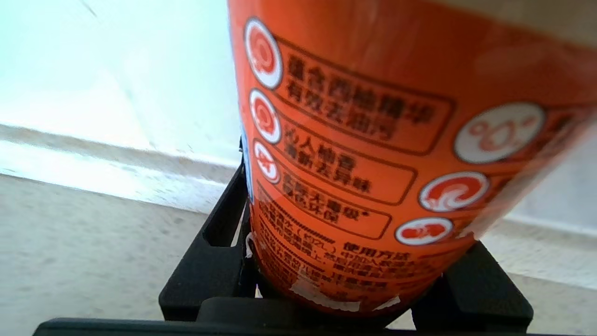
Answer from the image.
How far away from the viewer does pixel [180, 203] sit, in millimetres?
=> 217 millimetres
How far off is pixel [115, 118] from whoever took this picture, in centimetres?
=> 19.2 centimetres
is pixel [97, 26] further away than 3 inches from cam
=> Yes
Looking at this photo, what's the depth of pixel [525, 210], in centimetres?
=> 19.3 centimetres
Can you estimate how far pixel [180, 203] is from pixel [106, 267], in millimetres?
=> 59 millimetres
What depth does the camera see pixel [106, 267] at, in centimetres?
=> 19.3 centimetres
